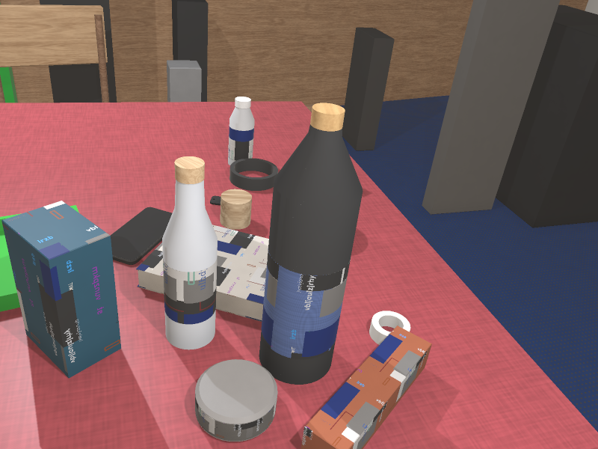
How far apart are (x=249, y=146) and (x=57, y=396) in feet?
2.009

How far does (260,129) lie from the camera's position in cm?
126.1

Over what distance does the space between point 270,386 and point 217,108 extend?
0.924m

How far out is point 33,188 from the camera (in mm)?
927

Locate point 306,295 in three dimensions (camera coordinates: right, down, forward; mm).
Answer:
(8, 72, 546)

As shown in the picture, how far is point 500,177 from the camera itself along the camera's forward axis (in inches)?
105.84

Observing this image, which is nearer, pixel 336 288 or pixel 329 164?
pixel 329 164

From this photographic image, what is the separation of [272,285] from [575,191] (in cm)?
247.9

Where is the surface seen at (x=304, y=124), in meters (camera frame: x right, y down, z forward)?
(0.014, -0.243, 1.314)

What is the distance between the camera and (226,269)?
73.5 cm

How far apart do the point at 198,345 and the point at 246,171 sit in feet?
1.599

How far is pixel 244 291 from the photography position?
699 millimetres

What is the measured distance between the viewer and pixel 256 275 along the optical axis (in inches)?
28.80

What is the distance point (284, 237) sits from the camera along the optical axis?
0.524m

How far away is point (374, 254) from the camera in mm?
857

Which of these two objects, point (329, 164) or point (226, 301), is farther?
point (226, 301)

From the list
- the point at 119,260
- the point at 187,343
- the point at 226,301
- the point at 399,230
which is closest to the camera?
the point at 187,343
